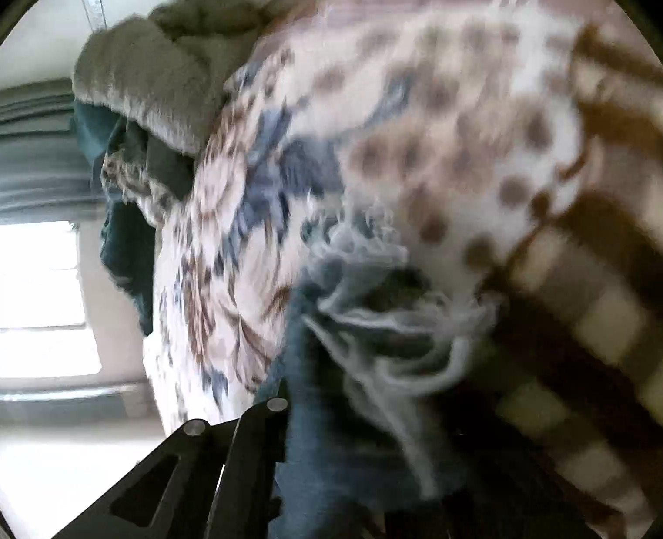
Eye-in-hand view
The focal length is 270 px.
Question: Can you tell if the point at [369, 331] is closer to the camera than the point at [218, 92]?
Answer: Yep

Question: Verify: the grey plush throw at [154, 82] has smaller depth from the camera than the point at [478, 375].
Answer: Nope

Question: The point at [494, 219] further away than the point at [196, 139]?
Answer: Nope

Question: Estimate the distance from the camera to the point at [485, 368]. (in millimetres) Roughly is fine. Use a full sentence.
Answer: From where the picture was taken, the point at [485, 368] is about 64 mm away.

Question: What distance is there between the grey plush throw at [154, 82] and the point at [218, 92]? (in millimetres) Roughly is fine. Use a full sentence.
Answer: Going straight from the grey plush throw at [154, 82] to the point at [218, 92] covers 92 mm.

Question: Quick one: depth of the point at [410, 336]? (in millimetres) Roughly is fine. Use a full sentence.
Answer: From the lens, the point at [410, 336] is about 73 mm away.

